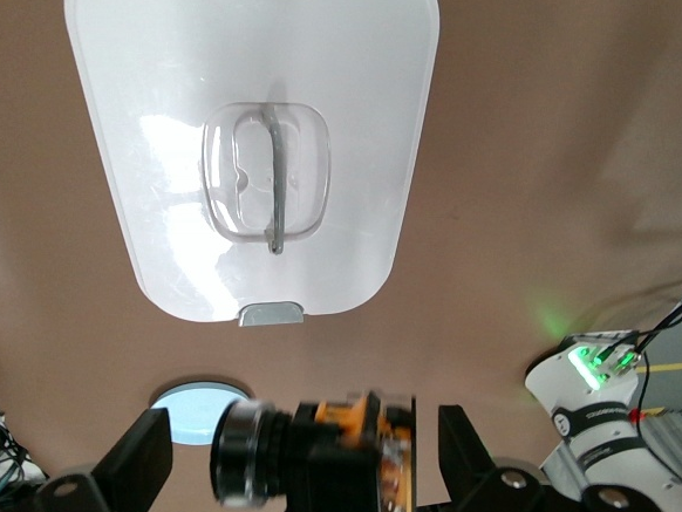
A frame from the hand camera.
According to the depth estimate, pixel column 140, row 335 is 66.1 cm from the camera.
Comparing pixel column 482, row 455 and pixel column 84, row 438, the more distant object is pixel column 84, row 438.
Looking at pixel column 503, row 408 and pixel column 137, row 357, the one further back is pixel column 503, row 408.
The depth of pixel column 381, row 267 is 43.9 cm.
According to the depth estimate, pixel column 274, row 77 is 30.3 cm from the camera.
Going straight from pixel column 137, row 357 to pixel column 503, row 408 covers 76.0 cm.
